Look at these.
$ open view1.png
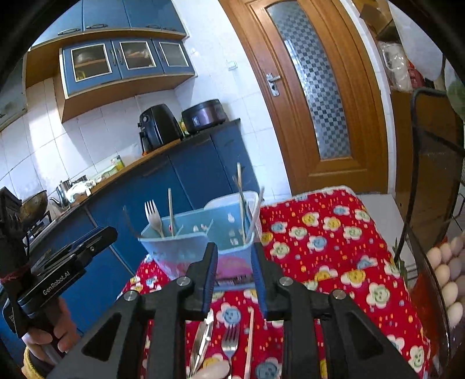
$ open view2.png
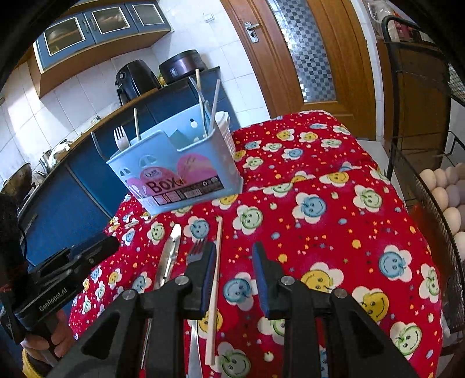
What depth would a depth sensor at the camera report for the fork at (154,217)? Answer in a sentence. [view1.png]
The range from the camera to the fork at (154,217) is 302 millimetres.

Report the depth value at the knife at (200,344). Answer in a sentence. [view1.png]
The knife at (200,344) has a depth from the camera of 196 millimetres.

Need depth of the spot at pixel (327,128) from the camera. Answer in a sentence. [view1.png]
The distance between the lens and the spot at pixel (327,128) is 1059 millimetres.

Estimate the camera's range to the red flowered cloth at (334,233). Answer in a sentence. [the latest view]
The camera's distance to the red flowered cloth at (334,233) comes out to 154 millimetres.

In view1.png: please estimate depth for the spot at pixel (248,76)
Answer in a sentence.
The camera's distance to the spot at pixel (248,76) comes out to 1097 millimetres.

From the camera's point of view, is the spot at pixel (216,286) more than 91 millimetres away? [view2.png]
Yes

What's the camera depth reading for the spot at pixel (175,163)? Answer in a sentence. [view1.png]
The camera is separated from the spot at pixel (175,163) by 849 millimetres.

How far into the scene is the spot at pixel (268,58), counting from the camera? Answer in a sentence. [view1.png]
The photo places the spot at pixel (268,58) at a depth of 930 millimetres.

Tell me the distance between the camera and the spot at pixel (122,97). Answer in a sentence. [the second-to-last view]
From the lens, the spot at pixel (122,97) is about 956 millimetres away.

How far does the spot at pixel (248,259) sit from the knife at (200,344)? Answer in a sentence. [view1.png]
distance from the knife at (200,344) to the spot at pixel (248,259) is roughly 149 millimetres

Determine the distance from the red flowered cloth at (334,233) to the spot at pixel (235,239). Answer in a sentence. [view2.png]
The 3D distance between the red flowered cloth at (334,233) and the spot at pixel (235,239) comes to 111 millimetres.

